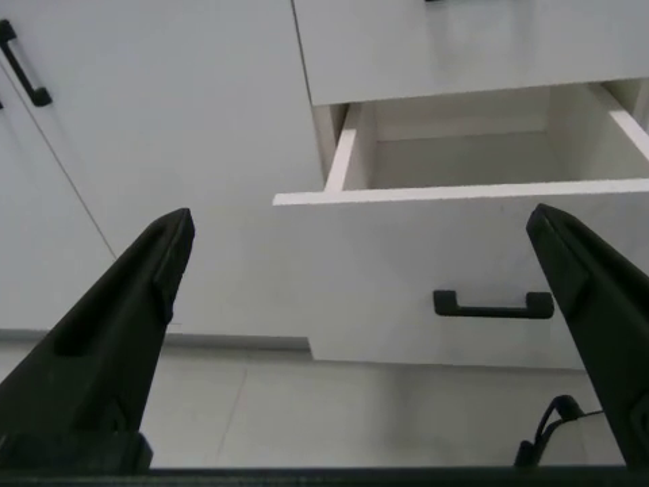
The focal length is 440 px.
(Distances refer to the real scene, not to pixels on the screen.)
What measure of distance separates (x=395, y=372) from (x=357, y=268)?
48.3 centimetres

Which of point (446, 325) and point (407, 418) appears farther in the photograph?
point (407, 418)

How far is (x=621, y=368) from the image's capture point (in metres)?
0.087

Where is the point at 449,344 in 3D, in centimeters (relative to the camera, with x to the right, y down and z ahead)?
(12.7, 10.2, 44.4)

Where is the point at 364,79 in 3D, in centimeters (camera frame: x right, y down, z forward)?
(4.5, -18.5, 50.2)

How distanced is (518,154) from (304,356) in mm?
526

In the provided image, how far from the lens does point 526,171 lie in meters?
0.651

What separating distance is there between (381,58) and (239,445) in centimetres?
64.7

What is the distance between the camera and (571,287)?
0.104 m

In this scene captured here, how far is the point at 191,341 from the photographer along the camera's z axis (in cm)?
91.1

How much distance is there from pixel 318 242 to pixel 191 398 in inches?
23.11

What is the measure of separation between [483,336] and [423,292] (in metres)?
0.081

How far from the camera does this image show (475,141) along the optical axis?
731 millimetres

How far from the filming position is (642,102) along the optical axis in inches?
18.65

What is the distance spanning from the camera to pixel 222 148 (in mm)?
581

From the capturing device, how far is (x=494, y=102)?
0.706 metres

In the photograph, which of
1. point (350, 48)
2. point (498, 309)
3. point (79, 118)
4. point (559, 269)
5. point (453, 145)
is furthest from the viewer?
point (453, 145)

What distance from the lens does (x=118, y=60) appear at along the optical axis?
0.533m

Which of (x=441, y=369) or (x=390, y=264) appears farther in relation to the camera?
(x=441, y=369)

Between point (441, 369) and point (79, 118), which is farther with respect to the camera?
point (441, 369)

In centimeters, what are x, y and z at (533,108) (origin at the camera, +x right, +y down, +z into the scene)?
(33.3, -21.4, 70.2)

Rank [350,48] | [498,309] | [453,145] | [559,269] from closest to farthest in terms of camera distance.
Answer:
[559,269]
[498,309]
[350,48]
[453,145]

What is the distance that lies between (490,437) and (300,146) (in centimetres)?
55.1
